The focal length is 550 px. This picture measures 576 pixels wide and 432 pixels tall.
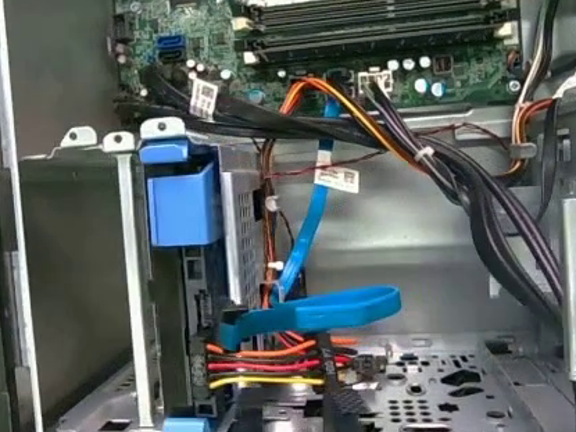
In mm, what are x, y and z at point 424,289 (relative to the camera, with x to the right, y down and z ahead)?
(85, 46, 352)

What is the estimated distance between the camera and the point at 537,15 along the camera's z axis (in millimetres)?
317

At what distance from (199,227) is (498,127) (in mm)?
207

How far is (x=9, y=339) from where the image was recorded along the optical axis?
0.667 ft

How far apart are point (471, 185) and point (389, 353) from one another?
133 millimetres

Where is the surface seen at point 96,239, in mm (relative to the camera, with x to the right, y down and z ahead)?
(-109, 13, 309)

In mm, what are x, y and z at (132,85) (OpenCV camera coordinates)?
(-100, -84, 346)

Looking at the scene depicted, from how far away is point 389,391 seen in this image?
0.958 ft

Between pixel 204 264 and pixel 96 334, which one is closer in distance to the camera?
pixel 204 264

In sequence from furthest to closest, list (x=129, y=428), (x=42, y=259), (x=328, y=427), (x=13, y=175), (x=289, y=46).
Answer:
(x=289, y=46)
(x=42, y=259)
(x=129, y=428)
(x=13, y=175)
(x=328, y=427)

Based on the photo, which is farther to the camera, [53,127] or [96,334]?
[96,334]

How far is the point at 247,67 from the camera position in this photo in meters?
0.337

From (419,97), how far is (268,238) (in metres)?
0.125

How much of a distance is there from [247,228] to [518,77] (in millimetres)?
184

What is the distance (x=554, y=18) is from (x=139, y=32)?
0.248 metres

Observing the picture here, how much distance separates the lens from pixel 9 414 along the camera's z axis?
20.3cm

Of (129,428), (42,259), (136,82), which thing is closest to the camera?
(129,428)

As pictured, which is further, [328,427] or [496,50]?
[496,50]

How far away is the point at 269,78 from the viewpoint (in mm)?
335

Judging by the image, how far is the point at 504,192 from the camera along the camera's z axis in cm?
25.7

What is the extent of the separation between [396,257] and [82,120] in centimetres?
20.5

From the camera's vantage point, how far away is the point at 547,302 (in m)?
0.220

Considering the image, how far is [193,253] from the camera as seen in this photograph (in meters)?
0.210
